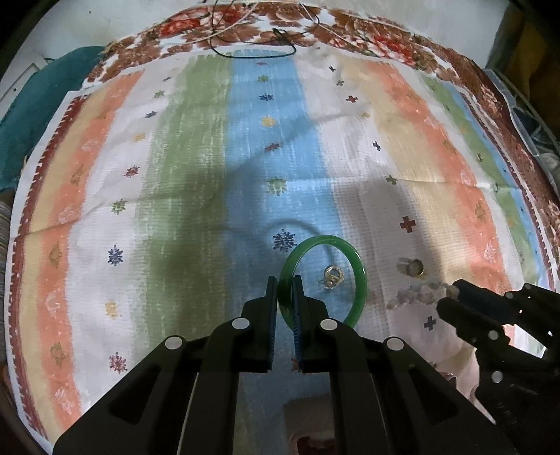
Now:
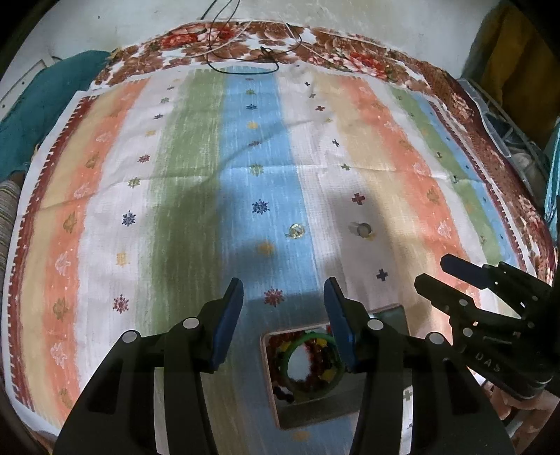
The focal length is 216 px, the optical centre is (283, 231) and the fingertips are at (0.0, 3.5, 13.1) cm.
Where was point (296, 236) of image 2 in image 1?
[333, 283]
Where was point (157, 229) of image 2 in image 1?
[148, 273]
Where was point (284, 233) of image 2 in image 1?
[316, 280]
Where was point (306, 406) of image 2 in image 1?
out of view
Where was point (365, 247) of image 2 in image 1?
[415, 291]
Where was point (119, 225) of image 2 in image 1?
[105, 264]
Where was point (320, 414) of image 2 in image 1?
out of view
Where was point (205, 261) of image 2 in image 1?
[213, 321]
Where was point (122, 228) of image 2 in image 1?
[108, 269]
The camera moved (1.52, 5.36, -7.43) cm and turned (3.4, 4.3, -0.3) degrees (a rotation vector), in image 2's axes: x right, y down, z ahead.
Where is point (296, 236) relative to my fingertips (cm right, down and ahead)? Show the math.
Match in image 1: (333, 283)
Lens distortion: small
With the camera's turn undone = (333, 283) rotated by (-3.4, -4.3, 0.3) degrees = (317, 296)
Shift in y = 296 - 236 = 60 px
Pixels from centre = 296 - 231 = 65 px
Depth = (focal length * move down - pixels from centre * move ahead) / shift = (216 * 5.36 - 65 * (-7.43)) / 60 = (1157.76 - (-482.95)) / 60 = 1640.71 / 60 = 27.3 cm
Right of the camera = (x - centre x) * depth / focal length = (296 - 283) * 27.3 / 216 = 1.6 cm
Down from the camera = (y - centre y) * depth / focal length = (236 - 231) * 27.3 / 216 = 0.6 cm
From the fingertips = (right, down, depth) - fingertips = (1.6, 0.6, 27.3) - (0.0, 3.5, 13.1) = (1.6, -2.9, 14.2) cm
Between the fingers? no
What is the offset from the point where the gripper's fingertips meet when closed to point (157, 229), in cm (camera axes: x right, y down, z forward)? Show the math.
Match in image 1: (148, 273)
Lens distortion: too large to triangulate
Depth by eye ≈ 23.9 cm
Right of the camera ≈ -16.0 cm
Down from the camera ≈ -0.3 cm
From the fingertips = (right, down, depth) - fingertips = (-16.0, -0.3, 23.9) - (0.0, 3.5, 13.1) = (-16.0, -3.8, 10.8) cm
Between the fingers? no
